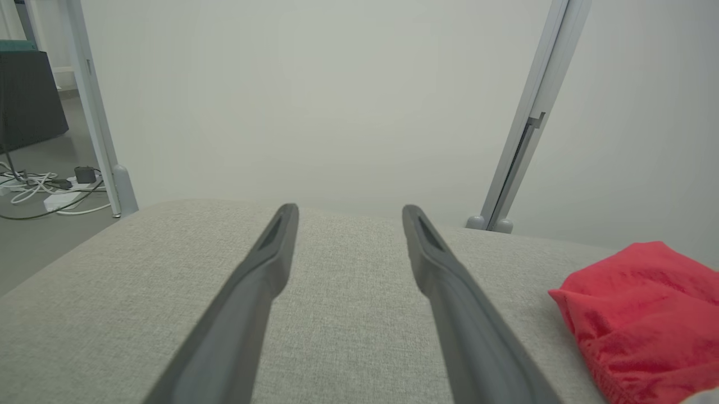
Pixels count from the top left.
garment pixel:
646,314
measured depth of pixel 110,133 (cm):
70.4
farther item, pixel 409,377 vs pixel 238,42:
pixel 238,42
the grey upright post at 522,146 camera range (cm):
61.2
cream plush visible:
no
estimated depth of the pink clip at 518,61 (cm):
not in the image
